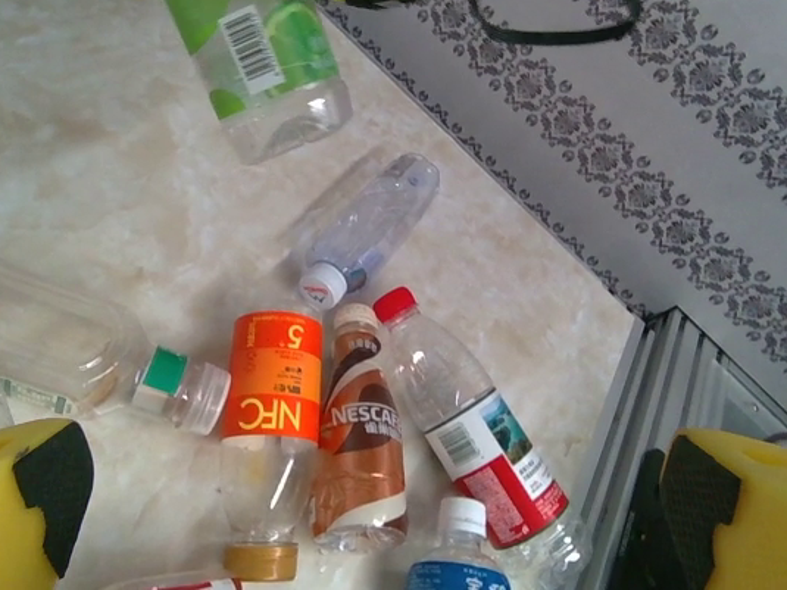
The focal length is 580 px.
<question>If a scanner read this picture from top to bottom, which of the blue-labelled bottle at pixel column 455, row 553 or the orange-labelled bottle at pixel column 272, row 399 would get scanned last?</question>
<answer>the blue-labelled bottle</answer>
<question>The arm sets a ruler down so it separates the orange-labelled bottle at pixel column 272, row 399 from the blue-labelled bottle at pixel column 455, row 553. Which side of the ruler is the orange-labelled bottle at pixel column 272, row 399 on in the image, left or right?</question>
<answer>left</answer>
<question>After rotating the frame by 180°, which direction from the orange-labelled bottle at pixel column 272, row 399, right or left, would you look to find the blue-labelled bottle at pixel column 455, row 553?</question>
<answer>left</answer>
